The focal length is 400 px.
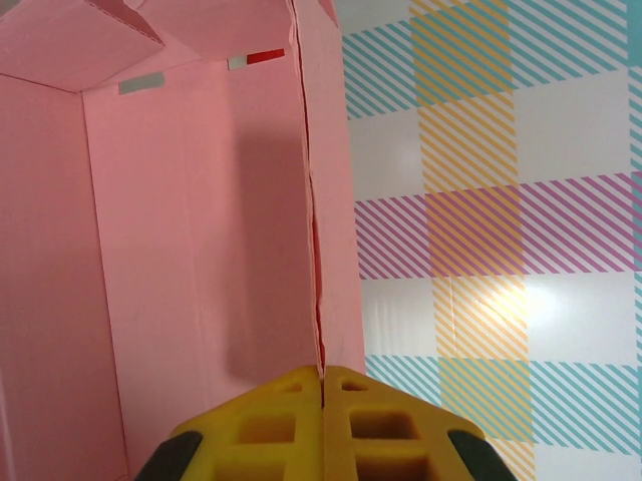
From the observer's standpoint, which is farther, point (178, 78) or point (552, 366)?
point (552, 366)

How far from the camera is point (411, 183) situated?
0.401 metres

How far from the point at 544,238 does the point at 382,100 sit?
0.205 m

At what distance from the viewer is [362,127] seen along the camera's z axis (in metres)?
0.411

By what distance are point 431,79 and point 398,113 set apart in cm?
4.3

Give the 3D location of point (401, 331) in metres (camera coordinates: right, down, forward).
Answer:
(0.093, 0.097, 0.428)

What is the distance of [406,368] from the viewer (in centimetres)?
43.1

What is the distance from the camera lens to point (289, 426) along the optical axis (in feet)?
0.234

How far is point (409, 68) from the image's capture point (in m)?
0.386

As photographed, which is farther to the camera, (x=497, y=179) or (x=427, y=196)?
(x=427, y=196)

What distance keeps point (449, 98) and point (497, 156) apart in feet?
0.235

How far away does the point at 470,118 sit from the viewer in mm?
372

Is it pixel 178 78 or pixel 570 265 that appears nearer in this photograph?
pixel 178 78

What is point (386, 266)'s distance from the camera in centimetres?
42.3

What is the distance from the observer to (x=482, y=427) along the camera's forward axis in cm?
40.9

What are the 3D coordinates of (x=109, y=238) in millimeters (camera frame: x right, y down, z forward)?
(-79, -1, 150)

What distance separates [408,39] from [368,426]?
15.59 inches

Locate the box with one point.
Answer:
(191, 220)
